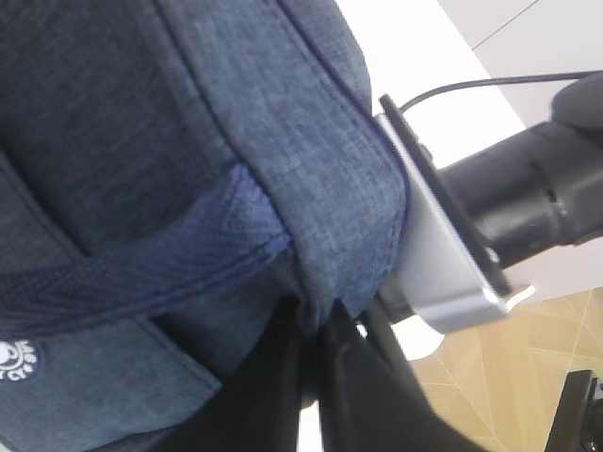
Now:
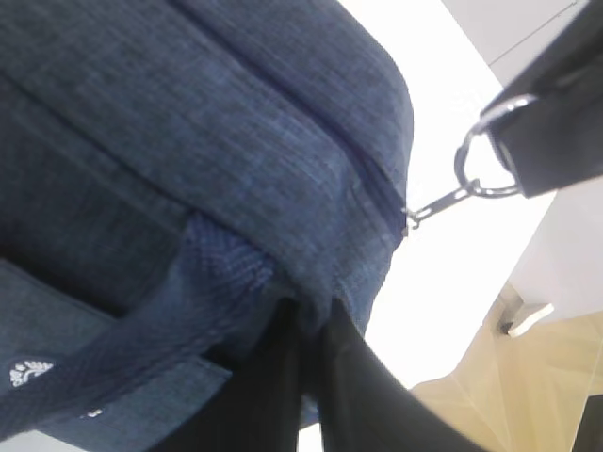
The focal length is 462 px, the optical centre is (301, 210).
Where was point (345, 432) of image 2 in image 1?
on the gripper
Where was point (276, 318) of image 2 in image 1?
on the gripper
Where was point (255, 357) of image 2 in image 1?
on the gripper
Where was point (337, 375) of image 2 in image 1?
on the gripper
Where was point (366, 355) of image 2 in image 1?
on the gripper
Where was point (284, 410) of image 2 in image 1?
on the gripper
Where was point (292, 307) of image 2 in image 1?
on the gripper
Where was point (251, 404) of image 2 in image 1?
on the gripper
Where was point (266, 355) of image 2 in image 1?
on the gripper
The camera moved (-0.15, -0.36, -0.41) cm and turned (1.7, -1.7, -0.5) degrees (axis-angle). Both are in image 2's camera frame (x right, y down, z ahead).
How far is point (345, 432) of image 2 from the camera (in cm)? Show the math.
Same point in image 1: it moves with the camera, so can't triangulate
Estimated depth ~ 6.5 cm
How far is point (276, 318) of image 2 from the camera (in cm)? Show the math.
Same point in image 1: it moves with the camera, so can't triangulate
Estimated depth ~ 10.4 cm
